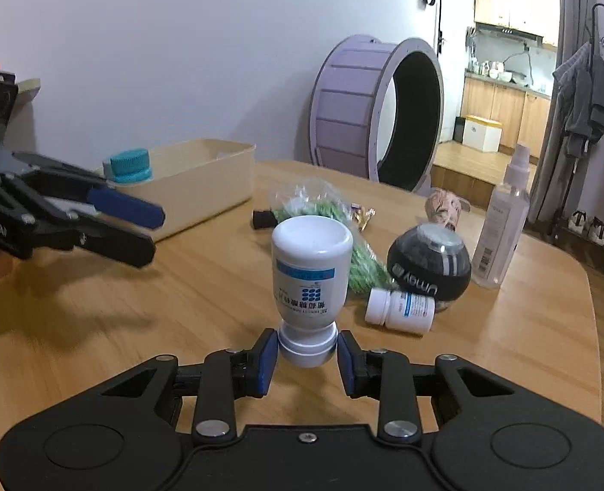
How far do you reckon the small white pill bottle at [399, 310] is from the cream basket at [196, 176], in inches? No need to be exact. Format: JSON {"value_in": 10}
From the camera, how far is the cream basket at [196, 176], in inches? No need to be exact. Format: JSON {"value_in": 13}
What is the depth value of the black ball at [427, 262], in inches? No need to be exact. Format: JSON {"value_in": 9}
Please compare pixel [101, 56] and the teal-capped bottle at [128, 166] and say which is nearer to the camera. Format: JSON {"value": "teal-capped bottle at [128, 166]"}
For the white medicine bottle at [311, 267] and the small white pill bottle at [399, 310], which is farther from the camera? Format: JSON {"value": "small white pill bottle"}
